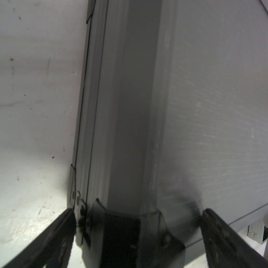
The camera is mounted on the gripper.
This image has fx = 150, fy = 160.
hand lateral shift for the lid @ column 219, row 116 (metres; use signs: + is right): +0.054
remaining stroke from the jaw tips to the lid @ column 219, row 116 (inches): 1.3
